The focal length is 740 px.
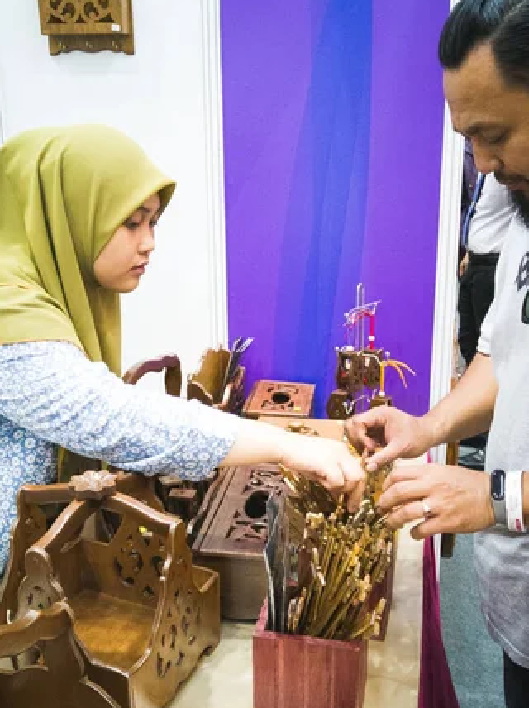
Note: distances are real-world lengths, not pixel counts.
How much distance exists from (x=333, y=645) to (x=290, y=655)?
0.21 ft

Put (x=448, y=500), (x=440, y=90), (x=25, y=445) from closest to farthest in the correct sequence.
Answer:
1. (x=448, y=500)
2. (x=25, y=445)
3. (x=440, y=90)

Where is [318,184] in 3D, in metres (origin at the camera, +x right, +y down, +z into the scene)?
(0.16, -0.50, 2.20)

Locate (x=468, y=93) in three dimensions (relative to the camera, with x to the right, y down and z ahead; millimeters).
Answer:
(270, -344, 978)

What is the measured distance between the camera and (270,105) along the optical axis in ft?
7.10

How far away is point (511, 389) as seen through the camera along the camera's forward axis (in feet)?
3.49

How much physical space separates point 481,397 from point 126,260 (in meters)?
0.69

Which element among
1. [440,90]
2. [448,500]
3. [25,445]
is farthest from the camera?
[440,90]

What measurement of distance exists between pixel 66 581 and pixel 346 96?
1.55 meters

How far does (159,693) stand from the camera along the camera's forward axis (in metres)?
1.01

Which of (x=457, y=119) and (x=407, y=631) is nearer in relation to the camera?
(x=457, y=119)

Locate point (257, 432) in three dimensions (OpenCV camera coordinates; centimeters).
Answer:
(-1, 13, 121)

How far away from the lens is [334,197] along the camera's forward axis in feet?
7.22

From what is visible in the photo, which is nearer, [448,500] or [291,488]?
[448,500]

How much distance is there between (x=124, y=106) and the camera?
2.26 meters

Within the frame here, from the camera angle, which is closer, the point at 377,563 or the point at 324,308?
the point at 377,563

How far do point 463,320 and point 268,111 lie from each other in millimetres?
1513

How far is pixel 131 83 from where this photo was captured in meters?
2.24

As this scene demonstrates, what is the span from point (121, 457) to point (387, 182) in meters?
1.34

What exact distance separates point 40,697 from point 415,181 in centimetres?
170

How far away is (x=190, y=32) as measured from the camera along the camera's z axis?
216 centimetres

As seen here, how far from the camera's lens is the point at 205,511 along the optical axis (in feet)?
4.50

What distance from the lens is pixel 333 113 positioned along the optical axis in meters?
2.14
